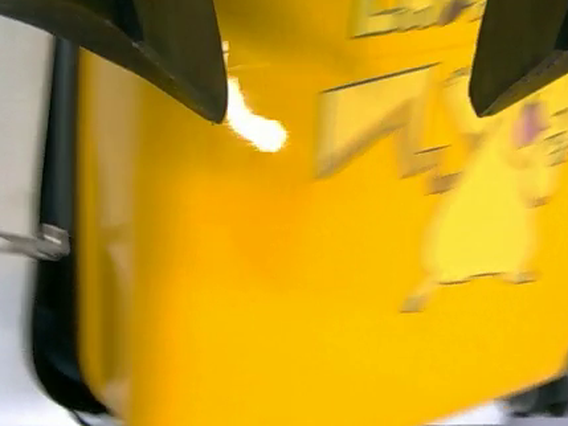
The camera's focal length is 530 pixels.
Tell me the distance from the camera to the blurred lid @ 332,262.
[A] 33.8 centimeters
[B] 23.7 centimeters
[B]
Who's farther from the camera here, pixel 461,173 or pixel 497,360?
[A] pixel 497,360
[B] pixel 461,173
[A]
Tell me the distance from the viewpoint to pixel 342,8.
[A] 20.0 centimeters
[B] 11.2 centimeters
[A]
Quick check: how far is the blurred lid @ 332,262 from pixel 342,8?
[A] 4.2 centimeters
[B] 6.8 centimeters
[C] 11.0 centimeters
[C]
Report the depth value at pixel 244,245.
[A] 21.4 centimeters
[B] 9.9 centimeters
[A]
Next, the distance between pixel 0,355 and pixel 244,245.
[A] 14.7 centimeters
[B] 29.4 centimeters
[B]
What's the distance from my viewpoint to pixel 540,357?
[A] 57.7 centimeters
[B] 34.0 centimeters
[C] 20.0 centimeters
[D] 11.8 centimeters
[B]
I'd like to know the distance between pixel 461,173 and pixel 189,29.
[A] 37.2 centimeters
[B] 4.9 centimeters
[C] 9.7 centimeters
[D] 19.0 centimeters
[D]
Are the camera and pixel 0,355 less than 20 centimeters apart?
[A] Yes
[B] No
[B]
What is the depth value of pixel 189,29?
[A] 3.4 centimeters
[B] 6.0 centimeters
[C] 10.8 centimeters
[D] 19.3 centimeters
[C]
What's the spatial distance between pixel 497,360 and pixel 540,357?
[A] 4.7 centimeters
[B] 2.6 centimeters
[A]
